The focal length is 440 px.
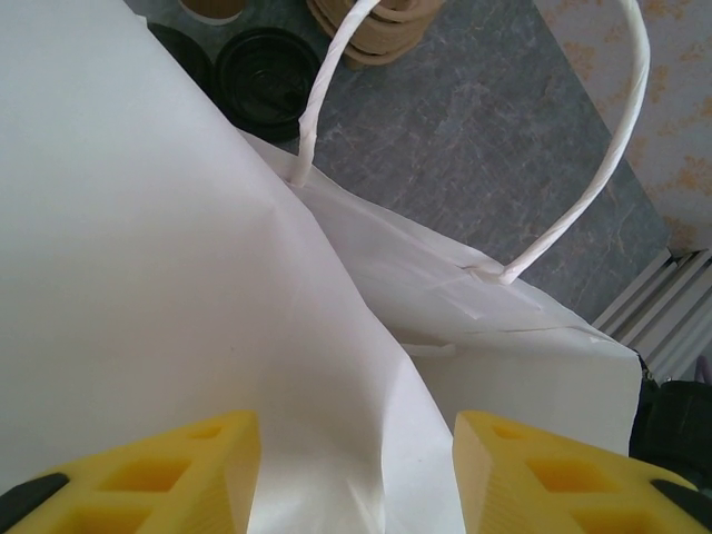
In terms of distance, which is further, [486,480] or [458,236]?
[458,236]

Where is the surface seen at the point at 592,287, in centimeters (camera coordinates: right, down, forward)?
(28.6, 2.3, 51.5)

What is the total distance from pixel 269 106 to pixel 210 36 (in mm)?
96

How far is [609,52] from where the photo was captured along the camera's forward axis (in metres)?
0.573

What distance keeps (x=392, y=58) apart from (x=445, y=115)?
0.328 ft

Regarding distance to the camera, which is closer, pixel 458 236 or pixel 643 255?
pixel 458 236

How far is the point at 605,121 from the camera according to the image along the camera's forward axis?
619 millimetres

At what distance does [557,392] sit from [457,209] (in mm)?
311

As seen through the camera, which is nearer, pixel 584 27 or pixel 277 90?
pixel 277 90

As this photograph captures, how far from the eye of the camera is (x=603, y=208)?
0.543 meters

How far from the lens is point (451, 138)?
476 millimetres

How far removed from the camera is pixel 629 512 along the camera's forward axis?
0.188 feet

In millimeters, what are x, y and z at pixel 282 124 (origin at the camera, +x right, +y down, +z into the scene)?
(-58, -121, 367)

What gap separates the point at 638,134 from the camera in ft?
1.956

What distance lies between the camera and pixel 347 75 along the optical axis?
1.450 ft

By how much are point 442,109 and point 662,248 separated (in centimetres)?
35.6

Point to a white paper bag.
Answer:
[167, 245]

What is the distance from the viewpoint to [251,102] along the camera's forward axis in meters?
0.372
